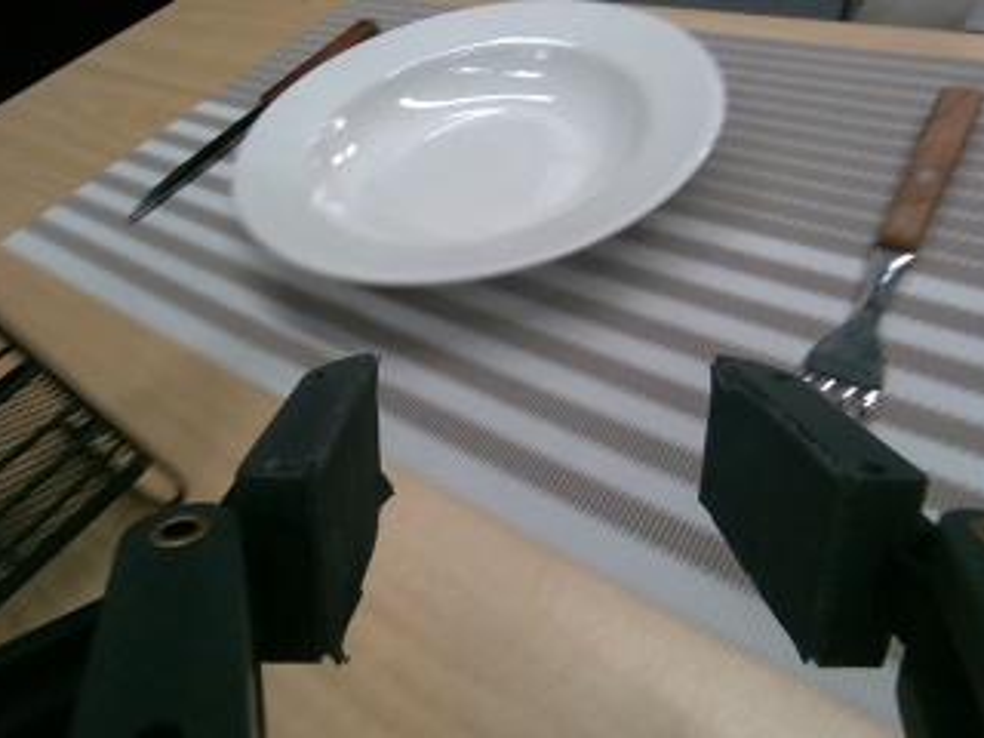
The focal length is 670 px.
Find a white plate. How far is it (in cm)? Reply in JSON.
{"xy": [481, 130], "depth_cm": 33.2}
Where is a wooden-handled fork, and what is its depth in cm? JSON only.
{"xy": [896, 262], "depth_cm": 23.6}
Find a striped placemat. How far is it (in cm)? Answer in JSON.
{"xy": [604, 355], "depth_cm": 23.6}
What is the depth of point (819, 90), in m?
0.313
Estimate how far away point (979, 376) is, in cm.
20.4
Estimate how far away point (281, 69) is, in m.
0.442
